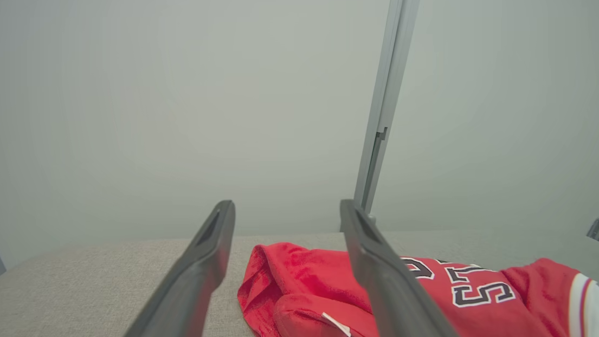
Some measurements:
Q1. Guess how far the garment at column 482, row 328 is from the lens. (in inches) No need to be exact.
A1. Around 10in.

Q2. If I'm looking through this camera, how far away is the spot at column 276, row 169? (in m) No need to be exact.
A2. Roughly 0.68m.

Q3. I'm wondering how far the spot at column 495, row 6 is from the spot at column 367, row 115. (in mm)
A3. Best guess: 392mm.

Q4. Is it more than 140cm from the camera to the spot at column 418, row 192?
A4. nope

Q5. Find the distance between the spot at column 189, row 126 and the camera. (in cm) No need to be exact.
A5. Looks like 60cm.

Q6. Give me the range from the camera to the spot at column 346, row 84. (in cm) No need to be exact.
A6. 64cm.

